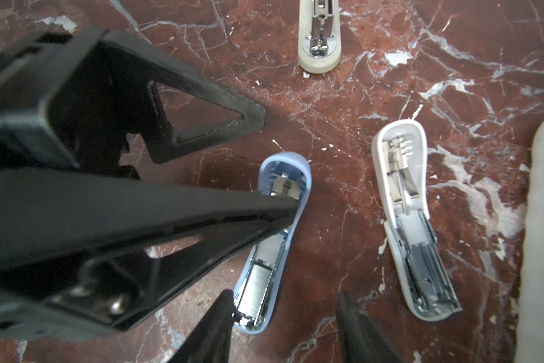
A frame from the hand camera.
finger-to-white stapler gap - 0.090 m
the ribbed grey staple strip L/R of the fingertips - left
